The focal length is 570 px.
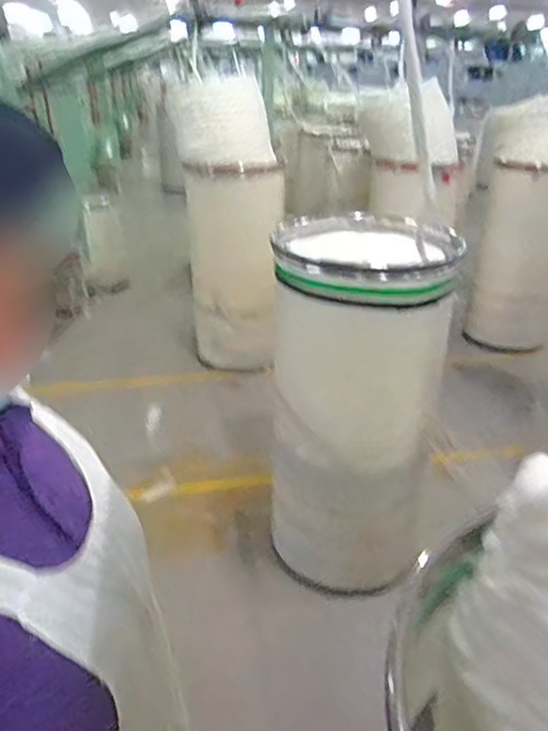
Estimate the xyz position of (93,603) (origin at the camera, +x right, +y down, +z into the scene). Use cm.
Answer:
(-14.1, 18.6, 45.0)

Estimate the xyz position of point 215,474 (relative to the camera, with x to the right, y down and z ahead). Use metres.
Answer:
(-0.244, 0.464, 2.434)

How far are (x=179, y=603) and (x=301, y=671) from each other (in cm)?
48.3

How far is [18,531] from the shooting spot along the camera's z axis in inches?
16.94

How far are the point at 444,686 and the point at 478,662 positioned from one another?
0.093 m

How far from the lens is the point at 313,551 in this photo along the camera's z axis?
182.9 centimetres

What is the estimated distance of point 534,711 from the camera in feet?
1.173

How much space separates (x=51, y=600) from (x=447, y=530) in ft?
4.904

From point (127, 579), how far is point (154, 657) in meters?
0.088

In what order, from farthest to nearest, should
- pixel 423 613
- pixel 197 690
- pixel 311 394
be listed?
pixel 197 690 > pixel 311 394 > pixel 423 613

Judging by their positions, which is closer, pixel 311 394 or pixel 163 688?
pixel 163 688

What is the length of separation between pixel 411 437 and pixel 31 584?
51.18 inches

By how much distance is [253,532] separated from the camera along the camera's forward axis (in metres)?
2.039

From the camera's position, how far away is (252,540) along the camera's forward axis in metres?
2.031

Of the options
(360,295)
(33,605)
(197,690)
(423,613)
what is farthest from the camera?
(197,690)

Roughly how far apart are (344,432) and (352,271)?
0.457 metres

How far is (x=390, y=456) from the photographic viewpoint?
63.72 inches

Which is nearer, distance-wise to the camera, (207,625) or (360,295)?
(360,295)

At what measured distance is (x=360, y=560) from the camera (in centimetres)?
175.3

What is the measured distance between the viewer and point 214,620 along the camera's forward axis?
183.1 cm

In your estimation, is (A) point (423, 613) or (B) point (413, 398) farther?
(B) point (413, 398)

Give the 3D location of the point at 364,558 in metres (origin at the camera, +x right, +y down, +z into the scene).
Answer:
(0.279, 0.592, 1.746)

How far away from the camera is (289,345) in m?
1.524
